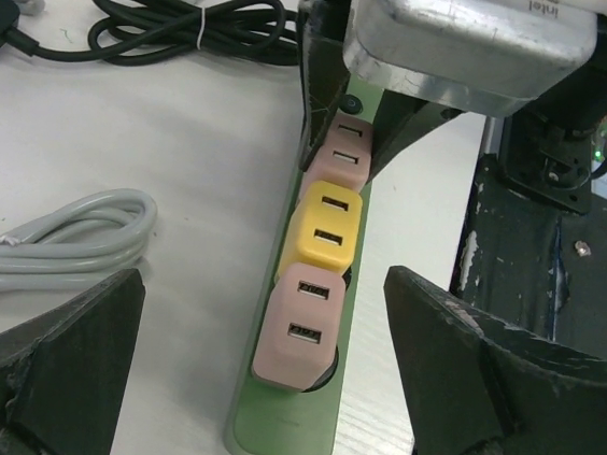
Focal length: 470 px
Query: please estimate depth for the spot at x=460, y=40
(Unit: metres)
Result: about 0.088 metres
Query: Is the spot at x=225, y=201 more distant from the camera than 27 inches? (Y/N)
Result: N
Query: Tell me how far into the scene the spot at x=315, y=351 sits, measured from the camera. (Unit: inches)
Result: about 6.7 inches
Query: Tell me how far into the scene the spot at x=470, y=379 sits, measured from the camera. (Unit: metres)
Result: about 0.090 metres
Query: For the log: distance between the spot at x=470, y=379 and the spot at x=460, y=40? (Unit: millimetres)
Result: about 63 millimetres
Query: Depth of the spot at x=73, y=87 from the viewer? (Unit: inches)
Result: about 11.6 inches
